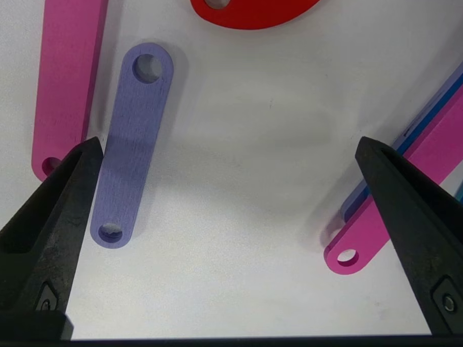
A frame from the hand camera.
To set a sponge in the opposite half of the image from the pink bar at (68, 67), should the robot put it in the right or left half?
right
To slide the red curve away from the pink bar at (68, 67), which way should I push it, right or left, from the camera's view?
right
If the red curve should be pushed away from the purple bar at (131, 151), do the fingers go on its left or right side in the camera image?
left
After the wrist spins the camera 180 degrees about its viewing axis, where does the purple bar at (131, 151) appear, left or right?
right
